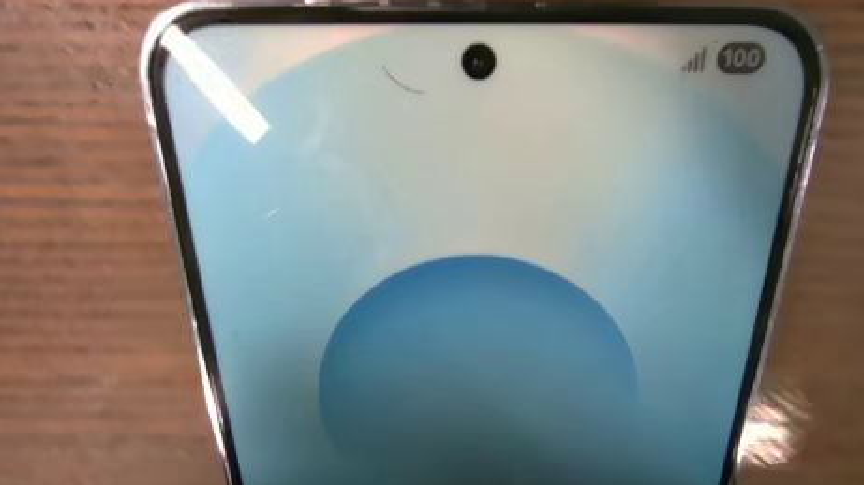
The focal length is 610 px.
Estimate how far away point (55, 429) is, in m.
0.099
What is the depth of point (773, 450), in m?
0.101
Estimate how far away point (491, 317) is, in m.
0.077
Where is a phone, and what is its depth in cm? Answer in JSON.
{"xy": [484, 180], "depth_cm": 7.0}
